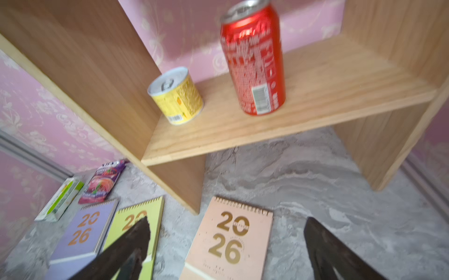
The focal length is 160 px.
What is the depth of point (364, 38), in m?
0.24
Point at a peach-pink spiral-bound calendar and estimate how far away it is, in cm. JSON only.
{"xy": [228, 248], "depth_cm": 31.5}
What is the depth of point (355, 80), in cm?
20.5
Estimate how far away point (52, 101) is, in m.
0.48
